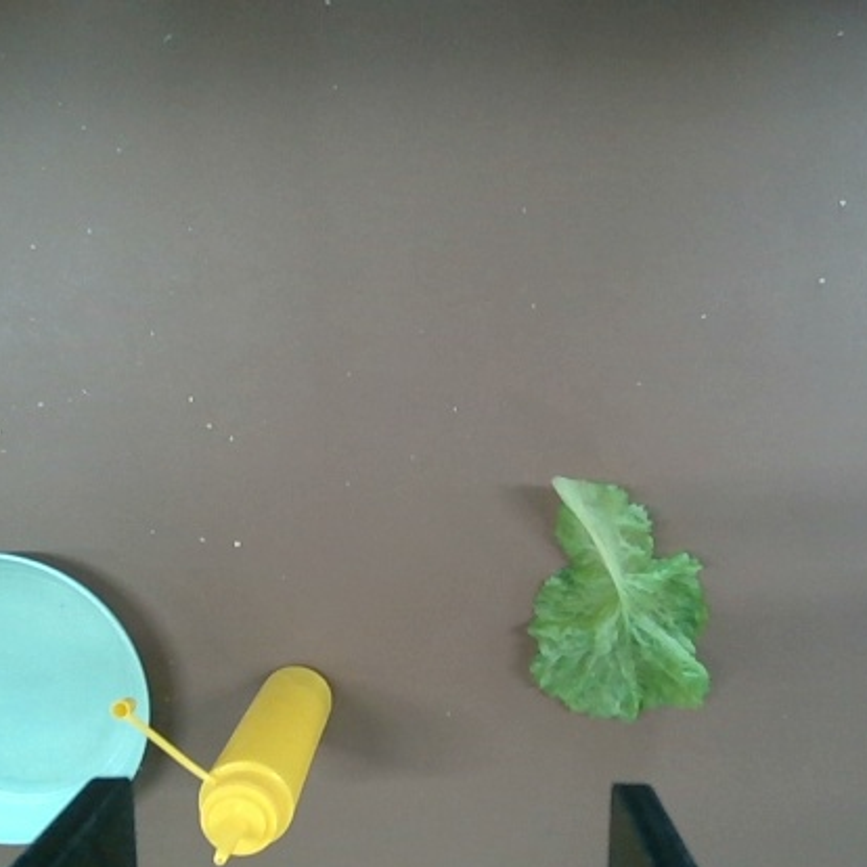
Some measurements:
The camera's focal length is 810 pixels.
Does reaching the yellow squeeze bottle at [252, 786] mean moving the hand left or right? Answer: Left.
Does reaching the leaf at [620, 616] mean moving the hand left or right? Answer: Right.
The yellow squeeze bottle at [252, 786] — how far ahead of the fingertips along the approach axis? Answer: 21.6 cm.
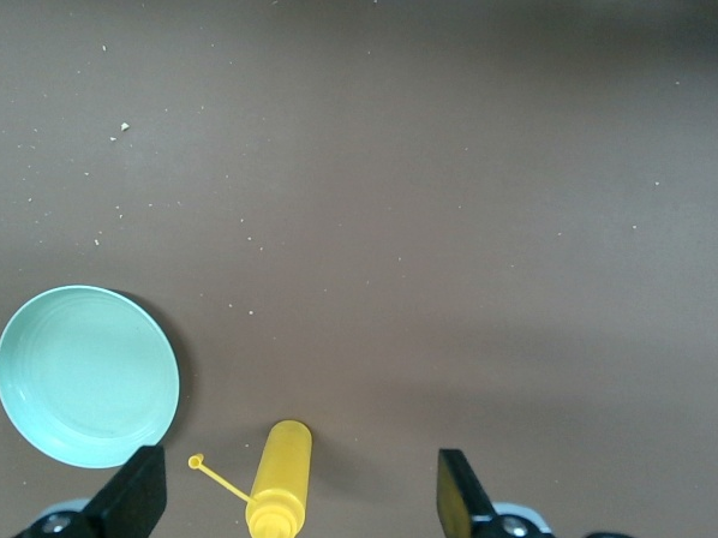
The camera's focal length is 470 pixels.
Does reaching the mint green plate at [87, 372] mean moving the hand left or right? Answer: Left.
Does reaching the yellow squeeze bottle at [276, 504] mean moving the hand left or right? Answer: Left.
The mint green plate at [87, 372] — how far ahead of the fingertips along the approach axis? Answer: 33.8 cm.
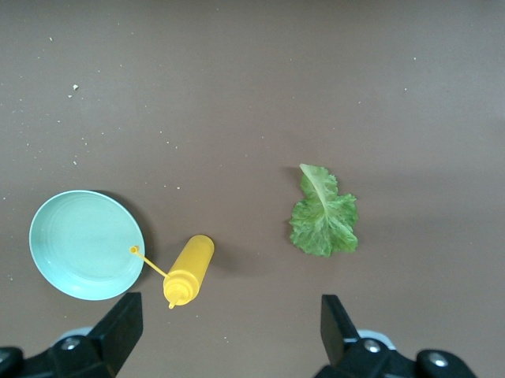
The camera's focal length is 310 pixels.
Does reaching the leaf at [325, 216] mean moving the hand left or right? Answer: Right.
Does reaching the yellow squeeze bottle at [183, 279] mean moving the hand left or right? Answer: Left.
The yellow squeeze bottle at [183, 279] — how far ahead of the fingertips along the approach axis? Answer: 21.6 cm.
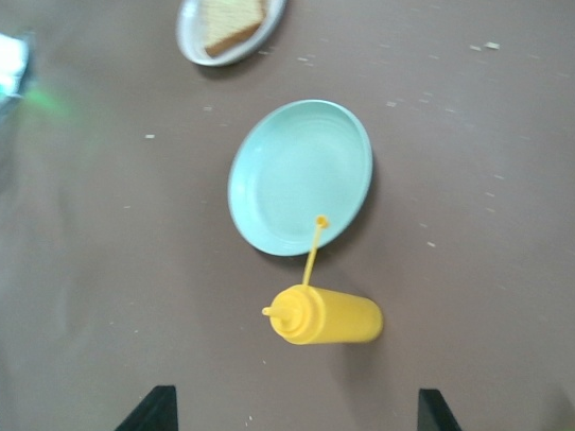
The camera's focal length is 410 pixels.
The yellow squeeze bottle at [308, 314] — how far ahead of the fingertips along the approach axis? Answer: 14.8 cm.
